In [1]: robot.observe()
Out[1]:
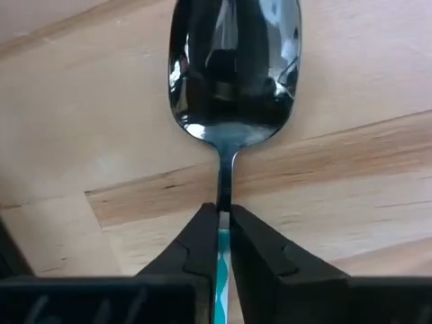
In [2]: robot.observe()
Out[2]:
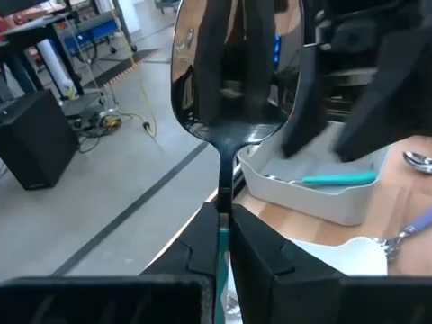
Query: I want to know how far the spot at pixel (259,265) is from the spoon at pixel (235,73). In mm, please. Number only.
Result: 52
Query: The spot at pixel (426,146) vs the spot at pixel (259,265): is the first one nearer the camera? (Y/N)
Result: N
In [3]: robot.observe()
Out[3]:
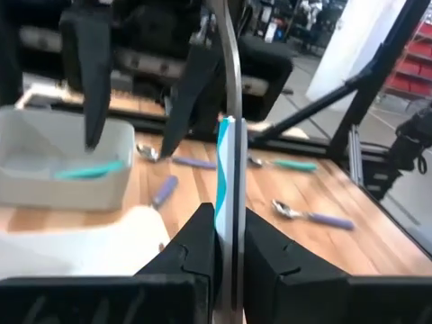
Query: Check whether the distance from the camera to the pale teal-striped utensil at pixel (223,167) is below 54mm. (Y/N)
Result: N
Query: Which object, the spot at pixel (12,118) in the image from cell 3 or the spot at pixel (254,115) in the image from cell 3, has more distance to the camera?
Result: spot at pixel (12,118) in the image from cell 3
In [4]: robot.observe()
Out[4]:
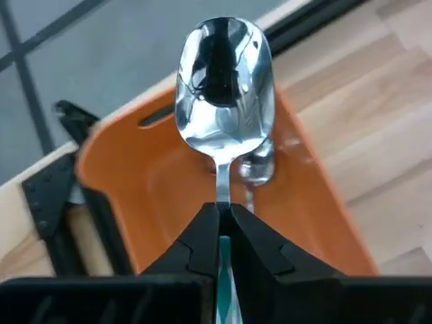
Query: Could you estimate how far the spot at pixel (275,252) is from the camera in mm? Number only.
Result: 69
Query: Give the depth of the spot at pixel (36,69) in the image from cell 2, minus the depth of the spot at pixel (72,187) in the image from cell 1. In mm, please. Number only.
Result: 2964
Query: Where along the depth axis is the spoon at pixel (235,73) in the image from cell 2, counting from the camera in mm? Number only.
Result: 83
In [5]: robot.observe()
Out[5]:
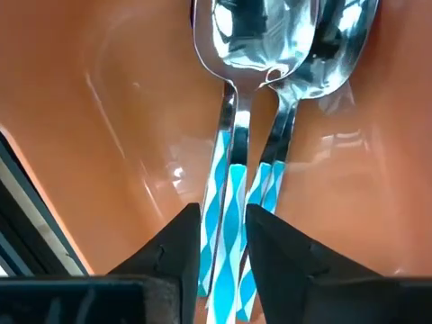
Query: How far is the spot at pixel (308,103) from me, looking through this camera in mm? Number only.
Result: 126
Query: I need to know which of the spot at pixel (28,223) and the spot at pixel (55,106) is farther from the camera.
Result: spot at pixel (28,223)
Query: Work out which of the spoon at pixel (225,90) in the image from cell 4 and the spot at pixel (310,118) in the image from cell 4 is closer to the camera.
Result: spoon at pixel (225,90) in the image from cell 4
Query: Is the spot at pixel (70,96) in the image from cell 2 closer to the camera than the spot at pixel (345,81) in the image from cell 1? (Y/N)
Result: N
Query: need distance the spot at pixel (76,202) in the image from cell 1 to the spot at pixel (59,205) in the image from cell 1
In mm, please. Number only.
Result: 7
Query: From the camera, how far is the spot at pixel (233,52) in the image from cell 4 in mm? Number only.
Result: 106
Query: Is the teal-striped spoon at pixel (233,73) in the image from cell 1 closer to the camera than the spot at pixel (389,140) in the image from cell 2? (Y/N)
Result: Y
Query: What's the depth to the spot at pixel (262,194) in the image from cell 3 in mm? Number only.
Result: 559
